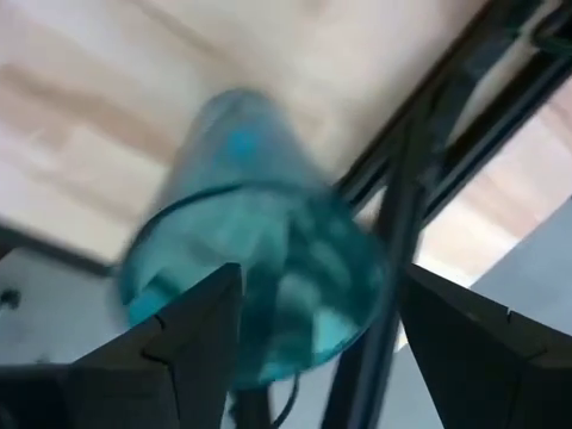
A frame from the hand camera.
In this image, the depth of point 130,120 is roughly 0.248 metres.
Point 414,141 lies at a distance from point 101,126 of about 0.196 metres.
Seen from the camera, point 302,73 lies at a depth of 0.243 metres.
